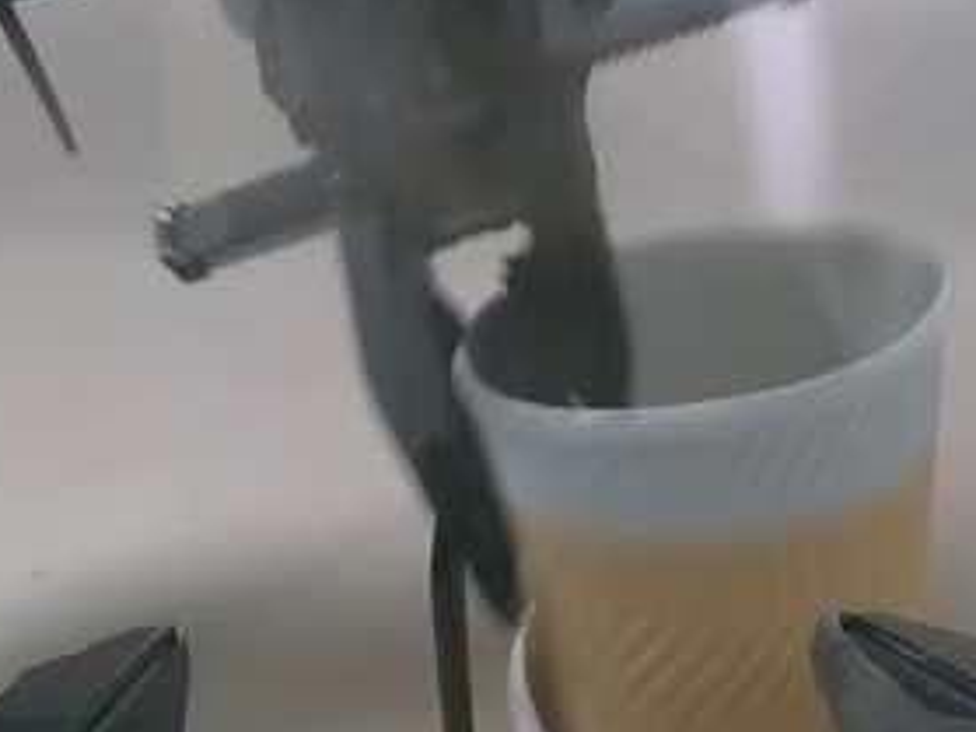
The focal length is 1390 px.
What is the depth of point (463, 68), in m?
0.19
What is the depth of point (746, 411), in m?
0.17
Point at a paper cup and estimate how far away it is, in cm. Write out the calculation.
Pixel: (694, 523)
Endpoints: (508, 511), (928, 511)
Apparent size = 928 - 508 = 420 px
True size ≈ 5.9 cm
Distance = focal length · true size / apparent size = 1390 · 5.9 / 420 = 19.5 cm
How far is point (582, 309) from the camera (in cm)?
20.8
